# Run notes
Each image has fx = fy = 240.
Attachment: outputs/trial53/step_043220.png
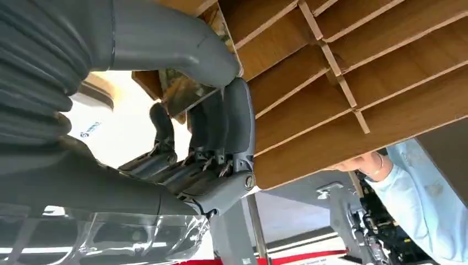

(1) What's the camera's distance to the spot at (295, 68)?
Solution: 6 inches
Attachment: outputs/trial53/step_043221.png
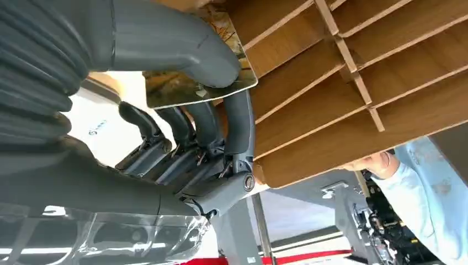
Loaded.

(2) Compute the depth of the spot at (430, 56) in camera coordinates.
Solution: 6 inches
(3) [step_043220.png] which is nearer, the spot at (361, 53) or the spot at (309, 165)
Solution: the spot at (361, 53)
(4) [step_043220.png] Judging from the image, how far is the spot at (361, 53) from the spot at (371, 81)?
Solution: 1 inch
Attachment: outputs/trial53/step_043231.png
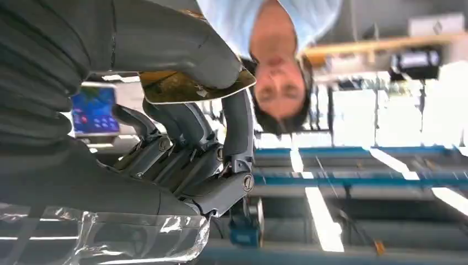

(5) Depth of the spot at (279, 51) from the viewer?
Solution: 25 inches
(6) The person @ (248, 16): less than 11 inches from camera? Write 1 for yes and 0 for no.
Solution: 0
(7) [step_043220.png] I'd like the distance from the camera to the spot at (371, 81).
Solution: 6 inches
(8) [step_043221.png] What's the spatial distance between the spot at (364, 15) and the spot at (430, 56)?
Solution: 2 inches
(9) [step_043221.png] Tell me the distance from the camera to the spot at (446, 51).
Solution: 5 inches
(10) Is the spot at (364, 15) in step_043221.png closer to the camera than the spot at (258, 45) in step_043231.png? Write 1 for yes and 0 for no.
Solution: 1
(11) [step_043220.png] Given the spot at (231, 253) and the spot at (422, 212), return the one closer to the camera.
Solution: the spot at (422, 212)
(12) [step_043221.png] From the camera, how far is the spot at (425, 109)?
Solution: 6 inches
